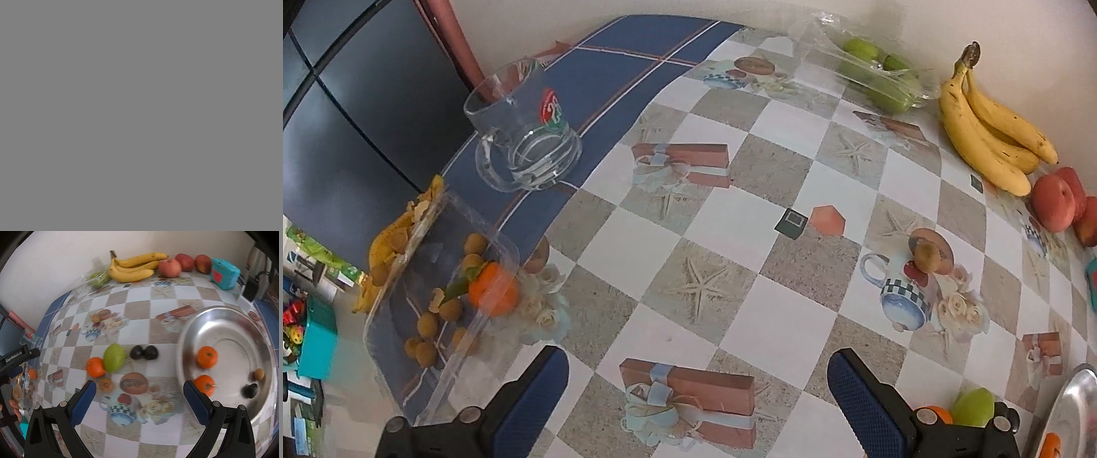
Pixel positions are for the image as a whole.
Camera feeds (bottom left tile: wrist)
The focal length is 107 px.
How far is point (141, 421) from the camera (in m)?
0.151
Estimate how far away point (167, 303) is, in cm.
23.0
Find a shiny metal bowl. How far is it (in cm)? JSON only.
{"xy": [225, 315], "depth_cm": 16.1}
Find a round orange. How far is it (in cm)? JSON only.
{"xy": [95, 367], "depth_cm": 17.8}
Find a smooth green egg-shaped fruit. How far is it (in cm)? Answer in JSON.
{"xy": [114, 358], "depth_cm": 17.5}
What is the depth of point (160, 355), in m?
0.189
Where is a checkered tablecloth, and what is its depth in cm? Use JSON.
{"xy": [139, 304], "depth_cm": 25.0}
